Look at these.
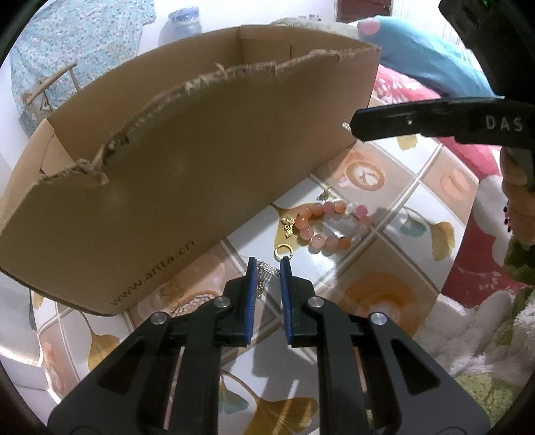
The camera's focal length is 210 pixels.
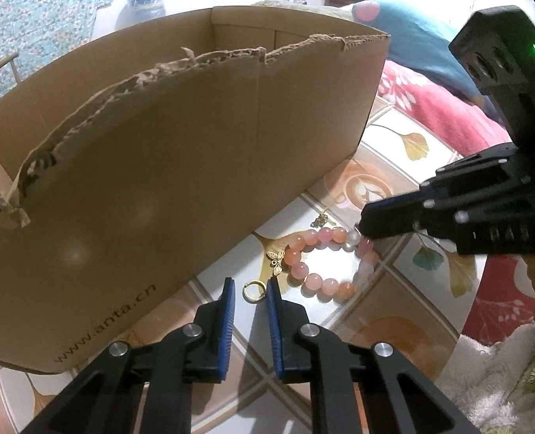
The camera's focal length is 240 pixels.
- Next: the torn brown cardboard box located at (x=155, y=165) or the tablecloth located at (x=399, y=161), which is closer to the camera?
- The torn brown cardboard box is closer to the camera.
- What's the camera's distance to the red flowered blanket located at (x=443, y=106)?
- Roughly 0.260 metres from the viewpoint.
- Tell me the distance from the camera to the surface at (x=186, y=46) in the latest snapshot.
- The surface at (x=186, y=46) in the latest snapshot sits about 0.220 metres away.
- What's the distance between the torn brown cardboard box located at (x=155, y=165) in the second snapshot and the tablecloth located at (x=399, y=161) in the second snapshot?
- About 0.216 metres, straight-line.
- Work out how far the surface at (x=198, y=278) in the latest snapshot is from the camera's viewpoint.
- Depth: 0.130 metres.
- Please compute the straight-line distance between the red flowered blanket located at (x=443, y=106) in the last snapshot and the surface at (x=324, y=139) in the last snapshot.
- It's about 0.283 metres.
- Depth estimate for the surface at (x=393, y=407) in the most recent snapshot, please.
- It's about 0.040 metres away.
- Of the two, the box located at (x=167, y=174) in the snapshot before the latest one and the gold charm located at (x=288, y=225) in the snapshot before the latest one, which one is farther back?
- The gold charm is further away.
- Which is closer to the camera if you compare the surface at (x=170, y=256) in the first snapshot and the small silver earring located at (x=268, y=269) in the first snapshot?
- That's the surface at (x=170, y=256) in the first snapshot.
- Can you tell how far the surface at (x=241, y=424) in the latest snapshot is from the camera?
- Close to 0.083 metres.
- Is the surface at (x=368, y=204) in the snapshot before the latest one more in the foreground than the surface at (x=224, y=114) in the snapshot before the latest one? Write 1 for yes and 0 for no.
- 0
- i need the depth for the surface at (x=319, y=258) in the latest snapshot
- Approximately 0.142 metres.
